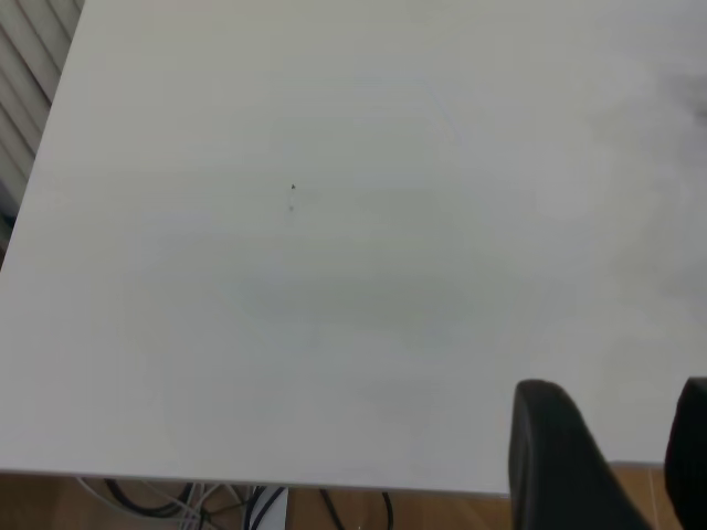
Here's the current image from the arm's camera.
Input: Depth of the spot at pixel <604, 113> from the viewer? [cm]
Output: 58.2 cm
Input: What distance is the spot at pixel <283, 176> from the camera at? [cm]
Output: 55.8 cm
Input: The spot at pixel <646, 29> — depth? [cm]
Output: 62.5 cm
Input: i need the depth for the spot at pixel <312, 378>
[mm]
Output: 479 mm
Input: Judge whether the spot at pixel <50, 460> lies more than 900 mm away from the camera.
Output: No
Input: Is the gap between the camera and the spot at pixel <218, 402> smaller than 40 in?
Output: Yes
